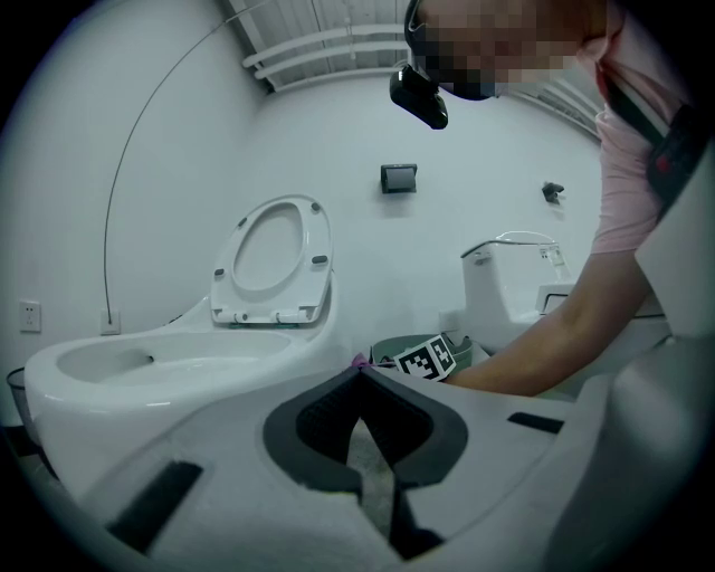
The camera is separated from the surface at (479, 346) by 0.45 m.
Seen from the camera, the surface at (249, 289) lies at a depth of 0.38 m.
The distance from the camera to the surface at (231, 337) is 0.32 m.
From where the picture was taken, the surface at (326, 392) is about 0.07 m away.
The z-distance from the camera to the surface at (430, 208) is 0.77 m.
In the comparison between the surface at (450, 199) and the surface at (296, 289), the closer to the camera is the surface at (296, 289).
